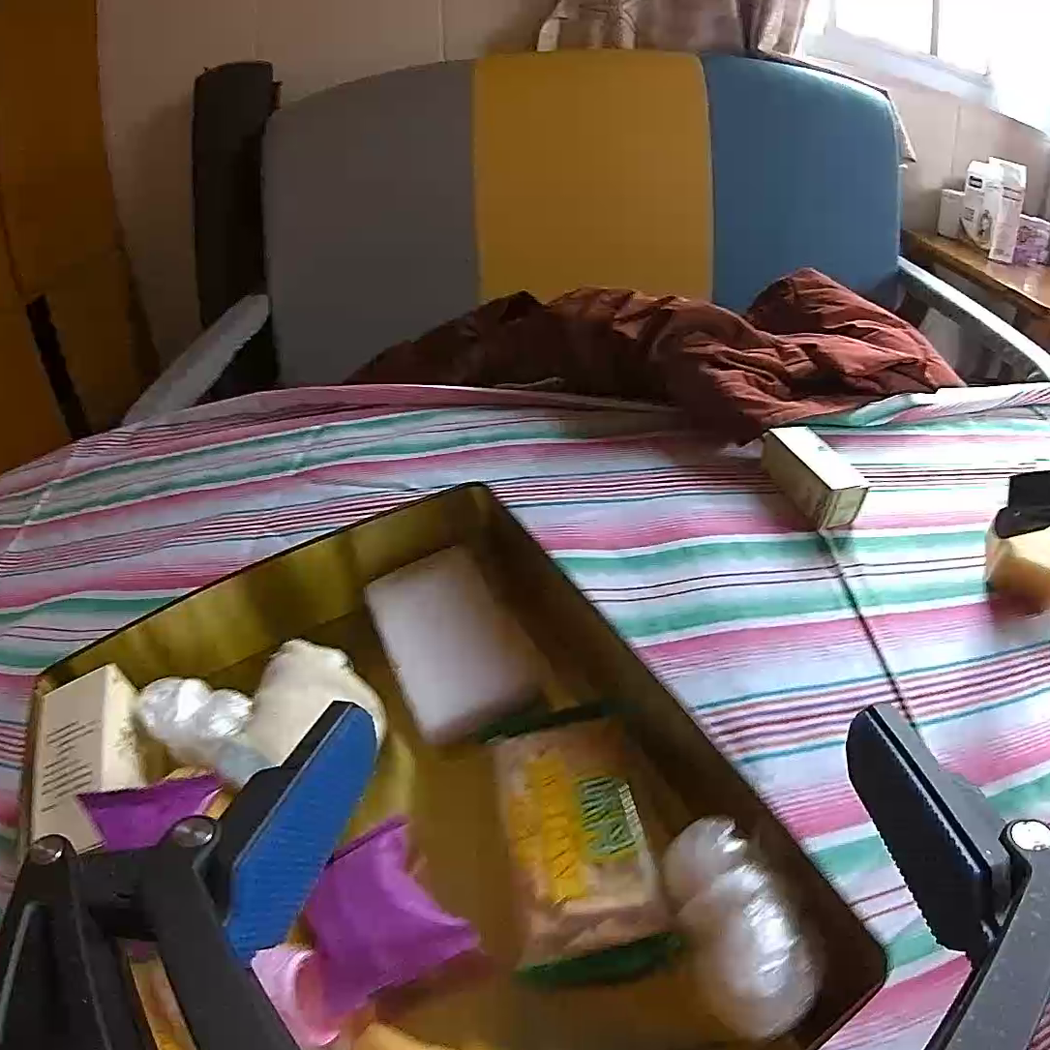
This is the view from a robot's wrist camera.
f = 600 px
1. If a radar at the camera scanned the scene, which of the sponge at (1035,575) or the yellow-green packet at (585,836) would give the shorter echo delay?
the yellow-green packet
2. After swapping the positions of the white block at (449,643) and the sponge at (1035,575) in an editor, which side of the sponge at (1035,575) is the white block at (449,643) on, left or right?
right
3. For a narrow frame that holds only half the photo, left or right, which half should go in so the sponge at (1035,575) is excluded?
left
